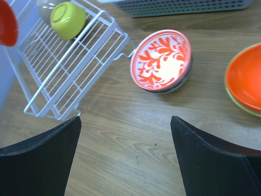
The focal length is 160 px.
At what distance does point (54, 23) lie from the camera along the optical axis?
17.55 inches

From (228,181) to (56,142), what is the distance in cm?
9.4

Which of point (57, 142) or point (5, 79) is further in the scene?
point (5, 79)

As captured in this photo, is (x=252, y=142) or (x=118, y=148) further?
(x=118, y=148)

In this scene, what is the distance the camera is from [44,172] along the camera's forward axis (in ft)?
0.29

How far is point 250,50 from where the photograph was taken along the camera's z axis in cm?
22.8

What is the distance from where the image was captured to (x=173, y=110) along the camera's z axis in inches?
12.51

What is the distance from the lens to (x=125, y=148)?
1.129 feet

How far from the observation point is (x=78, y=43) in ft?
1.70

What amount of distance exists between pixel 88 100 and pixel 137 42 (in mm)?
199

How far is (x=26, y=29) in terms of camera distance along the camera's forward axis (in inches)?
27.92

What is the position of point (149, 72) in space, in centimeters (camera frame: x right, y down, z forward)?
(3.7, -5.5, 32.7)

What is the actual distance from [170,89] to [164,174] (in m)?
0.16

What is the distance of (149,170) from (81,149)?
182mm

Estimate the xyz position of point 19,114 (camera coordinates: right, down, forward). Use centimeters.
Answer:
(-39.9, 5.6, 56.5)

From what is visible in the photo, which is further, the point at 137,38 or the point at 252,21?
the point at 137,38

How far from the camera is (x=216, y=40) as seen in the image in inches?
12.48
